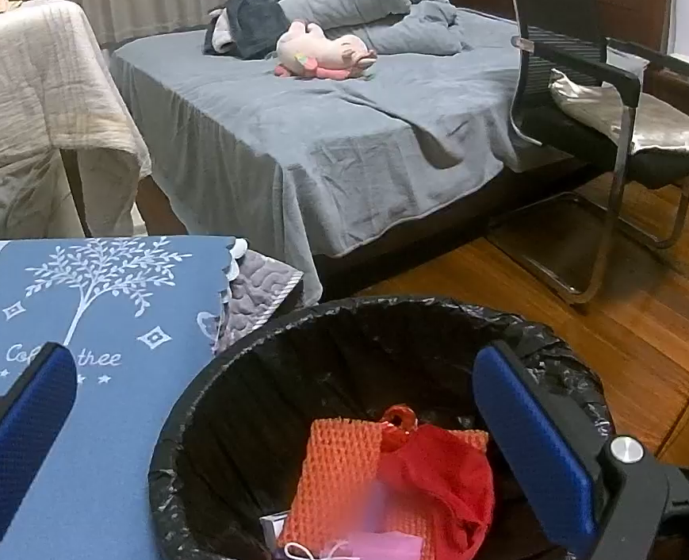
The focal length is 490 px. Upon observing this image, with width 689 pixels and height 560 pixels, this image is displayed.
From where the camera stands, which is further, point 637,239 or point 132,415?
point 637,239

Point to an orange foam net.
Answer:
[338,473]

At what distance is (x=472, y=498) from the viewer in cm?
37.3

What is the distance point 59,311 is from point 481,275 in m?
1.114

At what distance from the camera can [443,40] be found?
61.81 inches

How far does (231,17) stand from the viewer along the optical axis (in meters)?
1.621

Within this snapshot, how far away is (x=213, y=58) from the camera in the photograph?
1641 mm

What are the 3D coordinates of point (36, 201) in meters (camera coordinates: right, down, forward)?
(-1.230, -0.289, 1.650)

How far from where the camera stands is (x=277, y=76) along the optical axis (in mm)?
1341

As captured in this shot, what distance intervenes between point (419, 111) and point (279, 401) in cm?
90.4

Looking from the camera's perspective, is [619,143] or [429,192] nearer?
[619,143]

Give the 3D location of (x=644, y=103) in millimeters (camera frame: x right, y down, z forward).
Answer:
(872, -455, 1125)

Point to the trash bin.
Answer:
(583,400)

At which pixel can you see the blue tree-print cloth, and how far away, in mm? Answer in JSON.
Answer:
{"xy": [85, 496], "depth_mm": 304}

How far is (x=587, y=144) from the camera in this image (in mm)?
1074

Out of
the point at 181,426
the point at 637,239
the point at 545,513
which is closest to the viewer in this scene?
the point at 545,513

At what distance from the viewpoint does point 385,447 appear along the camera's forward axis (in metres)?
0.450

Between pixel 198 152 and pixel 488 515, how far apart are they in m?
1.240

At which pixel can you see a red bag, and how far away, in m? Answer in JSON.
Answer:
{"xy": [448, 488], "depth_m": 0.394}

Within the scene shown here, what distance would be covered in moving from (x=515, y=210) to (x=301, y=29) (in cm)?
90.2

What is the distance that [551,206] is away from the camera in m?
1.619
